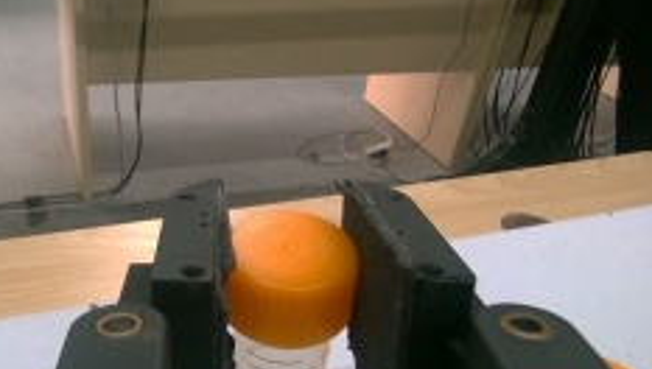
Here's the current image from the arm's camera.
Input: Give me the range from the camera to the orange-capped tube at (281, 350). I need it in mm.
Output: 100 millimeters
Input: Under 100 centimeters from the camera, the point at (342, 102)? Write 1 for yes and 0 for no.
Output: 0
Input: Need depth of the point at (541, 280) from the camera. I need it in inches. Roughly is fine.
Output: 17 inches
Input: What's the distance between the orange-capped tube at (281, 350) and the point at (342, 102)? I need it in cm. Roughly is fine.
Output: 238 centimeters
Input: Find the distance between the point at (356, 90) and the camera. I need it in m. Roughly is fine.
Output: 2.57 meters
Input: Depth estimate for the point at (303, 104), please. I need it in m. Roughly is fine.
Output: 2.36 meters
